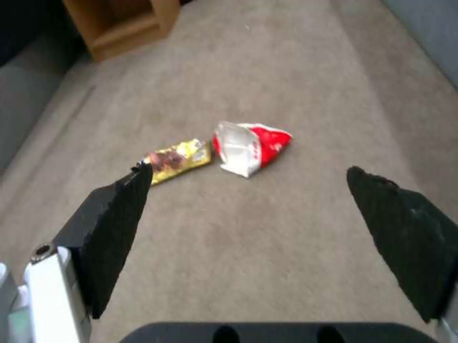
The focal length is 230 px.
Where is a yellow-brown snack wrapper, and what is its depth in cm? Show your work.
Position in the image: (172, 161)
Opposite edges: (172, 146), (182, 172)
Span in pixels = √((182 − 172)² + (172 − 146)²) = 28 px
Real span ≈ 6.5 cm
Depth = focal length × real span ÷ span in pixels = 230 × 6.5 ÷ 28 = 53.4 cm
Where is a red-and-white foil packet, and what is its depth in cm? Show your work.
Position in the image: (247, 146)
Opposite edges: (213, 138), (275, 157)
Span in pixels = √((275 − 213)² + (157 − 138)²) = 65 px
Real span ≈ 13.6 cm
Depth = focal length × real span ÷ span in pixels = 230 × 13.6 ÷ 65 = 48.1 cm
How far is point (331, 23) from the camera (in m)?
0.705
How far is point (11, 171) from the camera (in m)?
0.788
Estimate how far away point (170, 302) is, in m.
0.369
